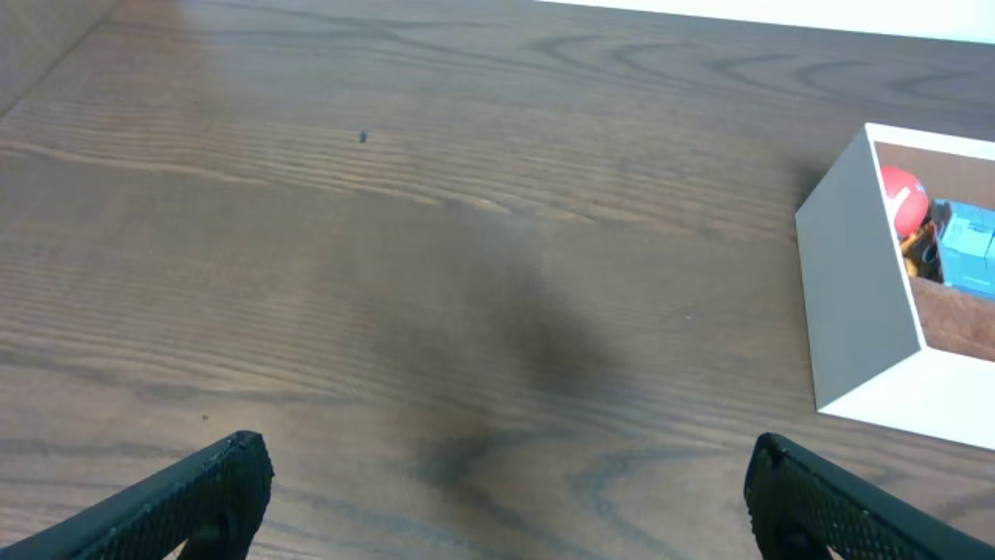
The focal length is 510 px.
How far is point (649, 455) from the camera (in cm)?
33.3
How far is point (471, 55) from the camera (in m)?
0.562
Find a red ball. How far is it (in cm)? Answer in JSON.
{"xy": [907, 203], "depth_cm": 35.2}
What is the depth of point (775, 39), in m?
0.589
